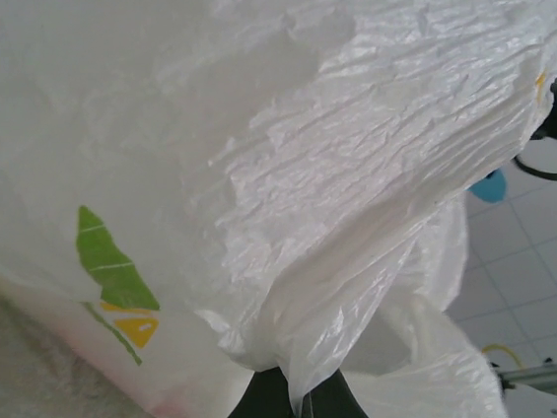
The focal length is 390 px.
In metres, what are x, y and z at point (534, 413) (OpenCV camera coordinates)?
(0.209, 0.167, 0.305)

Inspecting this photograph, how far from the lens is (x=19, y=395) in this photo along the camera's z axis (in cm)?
23.0

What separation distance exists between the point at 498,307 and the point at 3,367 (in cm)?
66.1

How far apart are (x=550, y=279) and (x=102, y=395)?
2.011 ft

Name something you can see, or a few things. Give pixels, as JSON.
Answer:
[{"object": "film", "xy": [352, 197]}]

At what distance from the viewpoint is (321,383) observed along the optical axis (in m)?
0.06

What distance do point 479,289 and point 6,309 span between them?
635mm

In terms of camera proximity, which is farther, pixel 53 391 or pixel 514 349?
pixel 514 349

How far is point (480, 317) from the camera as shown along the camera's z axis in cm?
64.8

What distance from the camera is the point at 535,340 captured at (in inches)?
24.39

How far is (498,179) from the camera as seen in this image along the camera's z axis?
1.767ft

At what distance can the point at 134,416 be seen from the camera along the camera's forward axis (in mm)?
268

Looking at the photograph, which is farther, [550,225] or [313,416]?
[550,225]

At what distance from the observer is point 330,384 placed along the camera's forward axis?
63 millimetres

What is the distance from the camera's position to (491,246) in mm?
587

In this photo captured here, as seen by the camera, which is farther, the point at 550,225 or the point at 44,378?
the point at 550,225

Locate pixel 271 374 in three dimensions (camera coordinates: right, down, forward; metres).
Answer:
(-0.001, 0.029, 0.067)
